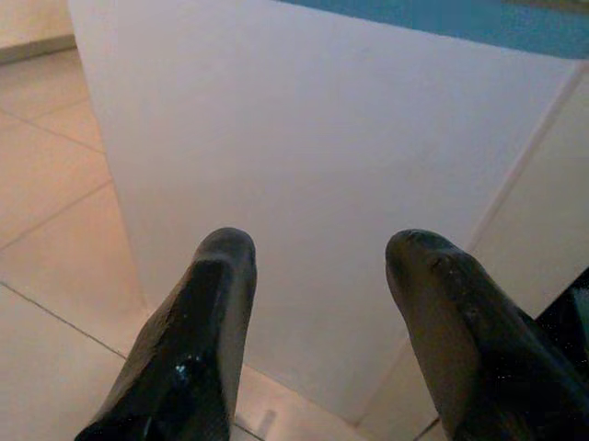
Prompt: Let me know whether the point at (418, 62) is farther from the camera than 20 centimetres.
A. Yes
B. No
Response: A

